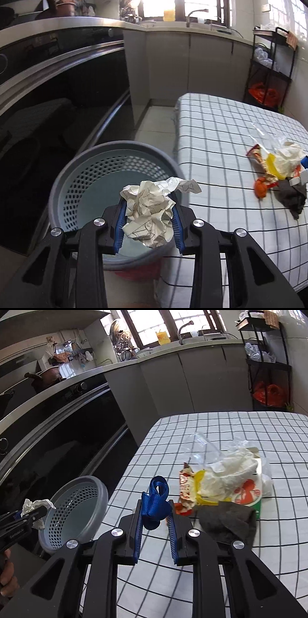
Operator: What is the depth value of the crumpled white paper ball near 149,218? (in m)
Robot: 0.088 m
Operator: What is the depth value of the grey perforated bin near 92,189? (in m)
Robot: 0.353 m
Operator: What is the depth value of the point at 205,139? (in m)
Robot: 0.364 m
Operator: What is the depth value of the point at 126,229? (in m)
Robot: 0.083 m
Operator: What is the depth value of the point at 98,154? (in m)
Robot: 0.326 m
